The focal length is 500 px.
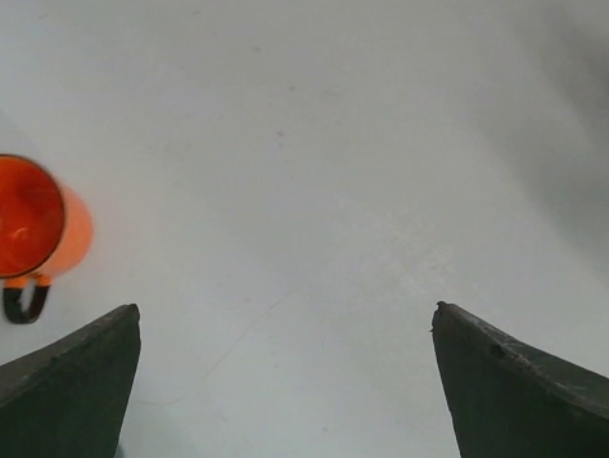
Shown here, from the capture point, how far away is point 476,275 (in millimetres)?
483

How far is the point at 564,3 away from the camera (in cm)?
53.8

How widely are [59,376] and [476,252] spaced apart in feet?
1.462

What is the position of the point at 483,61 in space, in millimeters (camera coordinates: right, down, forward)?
(180, -168, 515)

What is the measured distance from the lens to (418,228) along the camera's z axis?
0.481 m

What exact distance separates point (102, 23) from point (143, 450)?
1.255 feet

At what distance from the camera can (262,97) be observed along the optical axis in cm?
47.5

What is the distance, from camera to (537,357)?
10.0 centimetres

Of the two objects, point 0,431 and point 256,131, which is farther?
point 256,131

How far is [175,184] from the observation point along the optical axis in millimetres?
451

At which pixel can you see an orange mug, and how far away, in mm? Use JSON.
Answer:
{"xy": [7, 216], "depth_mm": 418}

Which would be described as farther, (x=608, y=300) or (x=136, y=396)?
(x=608, y=300)

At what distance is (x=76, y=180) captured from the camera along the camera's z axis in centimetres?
43.8

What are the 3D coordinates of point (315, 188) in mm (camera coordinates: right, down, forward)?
(10, -37, 471)

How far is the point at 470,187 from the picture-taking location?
1.623ft

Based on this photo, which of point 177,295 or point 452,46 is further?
point 452,46

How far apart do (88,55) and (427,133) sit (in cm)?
32.3

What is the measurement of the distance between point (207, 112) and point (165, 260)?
0.462ft
